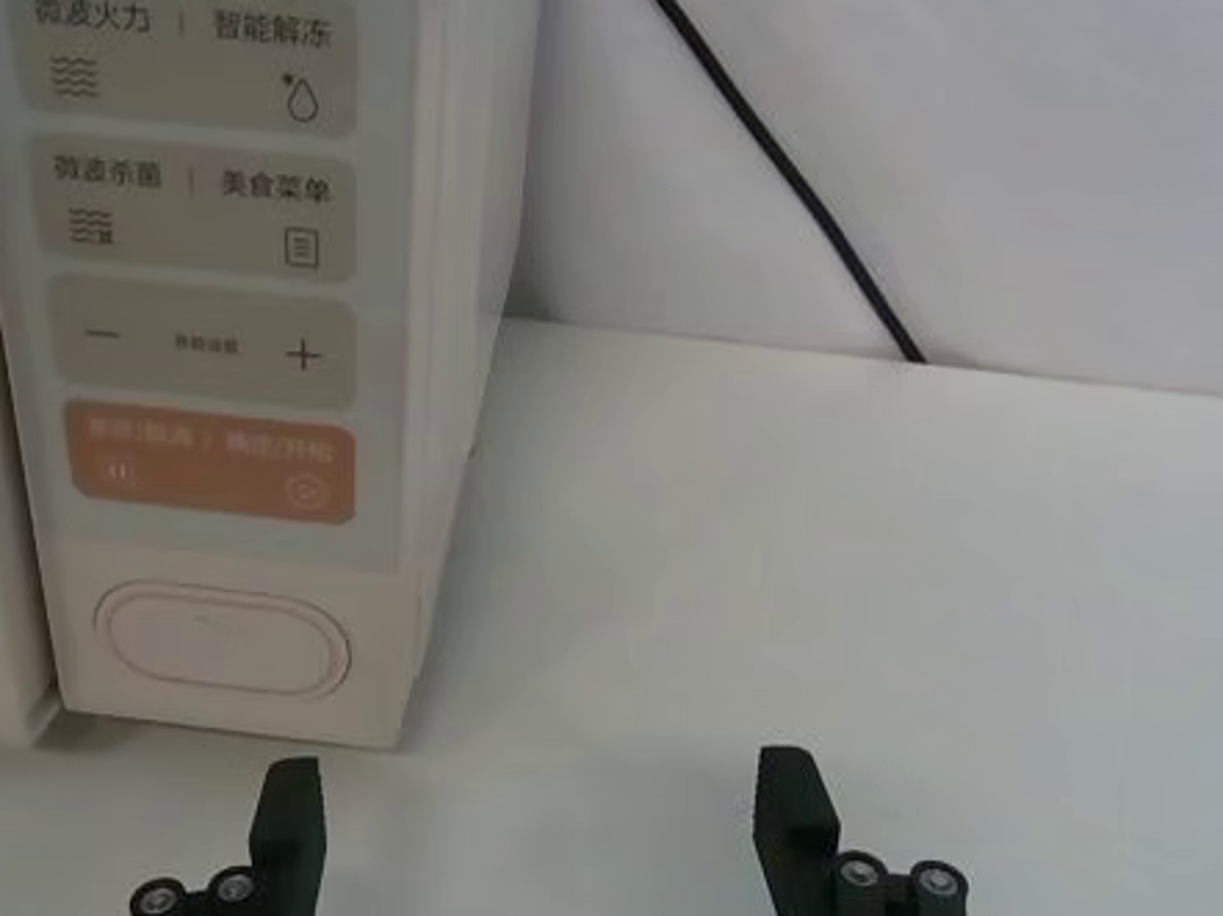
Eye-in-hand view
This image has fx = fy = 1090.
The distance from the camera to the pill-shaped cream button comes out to twenty-four centimetres.
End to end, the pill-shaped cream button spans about six centimetres.
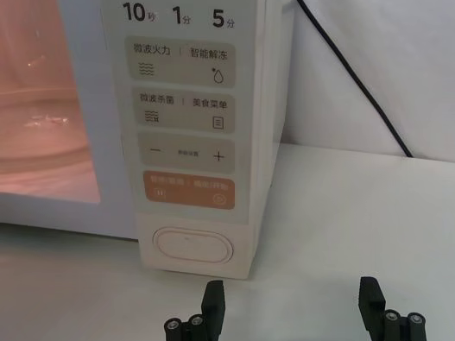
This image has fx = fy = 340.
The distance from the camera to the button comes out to twenty-four centimetres.
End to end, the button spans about six centimetres.
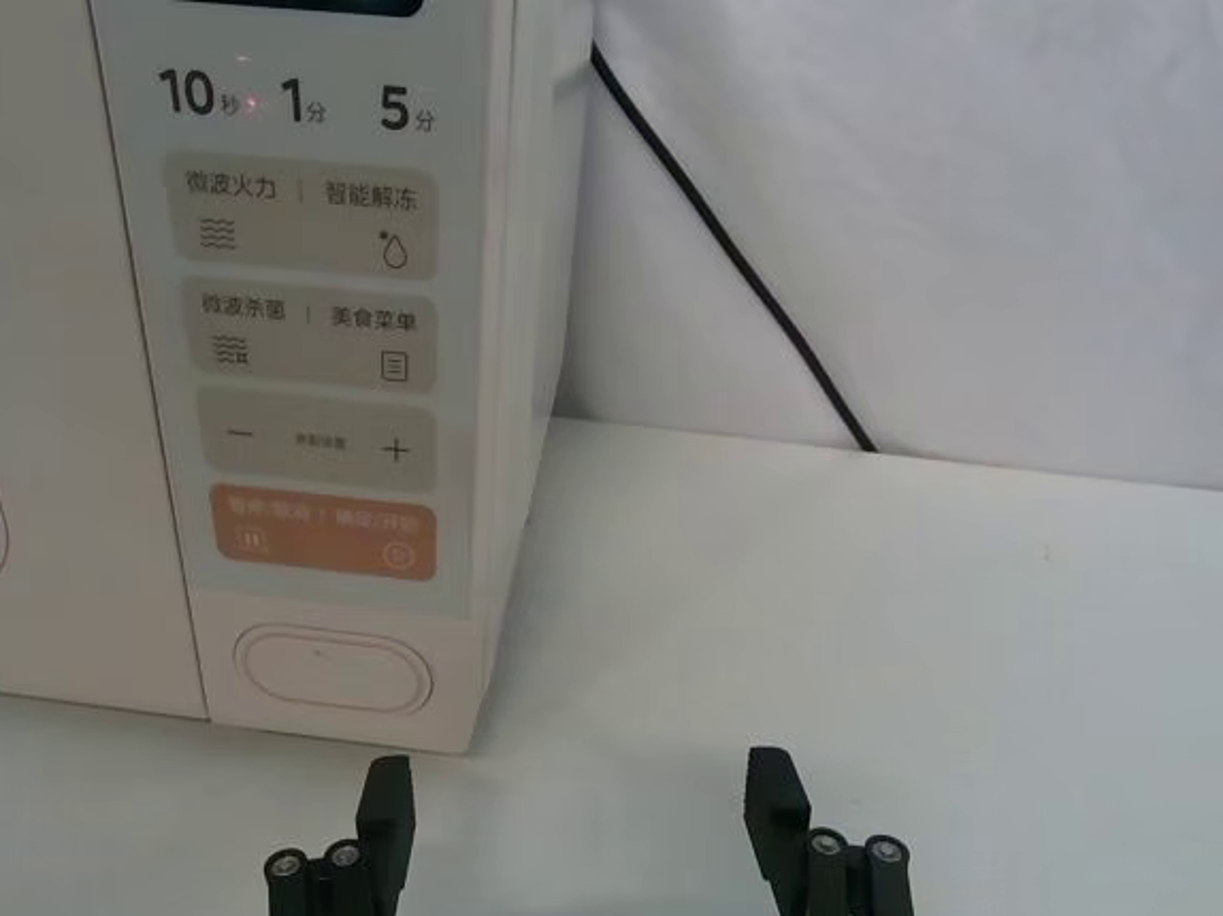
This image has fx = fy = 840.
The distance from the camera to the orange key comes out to twenty-one centimetres.
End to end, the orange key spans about six centimetres.
